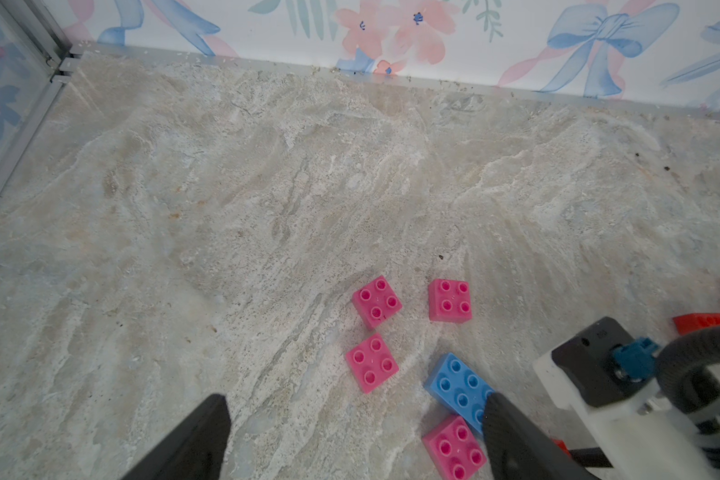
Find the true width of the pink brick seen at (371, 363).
~32 millimetres

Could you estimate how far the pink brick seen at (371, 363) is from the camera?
~239 millimetres

